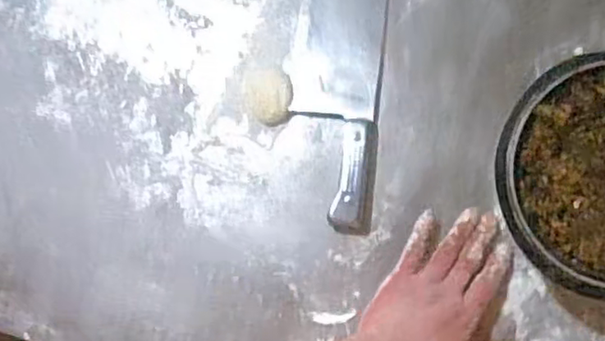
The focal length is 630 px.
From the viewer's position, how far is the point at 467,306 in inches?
20.25

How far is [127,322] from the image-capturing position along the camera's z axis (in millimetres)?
594

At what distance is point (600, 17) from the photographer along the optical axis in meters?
0.580

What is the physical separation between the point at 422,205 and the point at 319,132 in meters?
0.116

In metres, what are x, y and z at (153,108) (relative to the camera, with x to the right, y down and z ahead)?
(-0.138, -0.058, 0.621)

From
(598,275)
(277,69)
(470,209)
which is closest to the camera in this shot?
(598,275)

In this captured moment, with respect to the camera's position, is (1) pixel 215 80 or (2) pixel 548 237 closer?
(2) pixel 548 237

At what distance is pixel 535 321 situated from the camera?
1.776 feet

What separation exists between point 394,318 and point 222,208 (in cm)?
19.2

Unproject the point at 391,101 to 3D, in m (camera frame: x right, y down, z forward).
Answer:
(0.085, -0.064, 0.587)

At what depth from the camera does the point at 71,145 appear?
0.627m

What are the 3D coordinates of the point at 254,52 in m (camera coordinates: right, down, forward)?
(-0.043, -0.111, 0.611)

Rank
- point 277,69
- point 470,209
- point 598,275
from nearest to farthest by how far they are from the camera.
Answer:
point 598,275 < point 470,209 < point 277,69

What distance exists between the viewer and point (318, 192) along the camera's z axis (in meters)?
0.581

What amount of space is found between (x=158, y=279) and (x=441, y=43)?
34.4 centimetres

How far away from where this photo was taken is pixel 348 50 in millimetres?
598

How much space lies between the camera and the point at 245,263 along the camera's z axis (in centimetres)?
58.3

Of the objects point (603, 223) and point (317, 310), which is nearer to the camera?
point (603, 223)

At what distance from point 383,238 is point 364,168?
0.067 meters

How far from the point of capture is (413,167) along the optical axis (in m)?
0.575

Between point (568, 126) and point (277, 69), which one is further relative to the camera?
point (277, 69)

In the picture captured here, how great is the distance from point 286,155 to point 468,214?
17.6cm

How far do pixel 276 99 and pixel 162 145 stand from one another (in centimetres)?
11.6
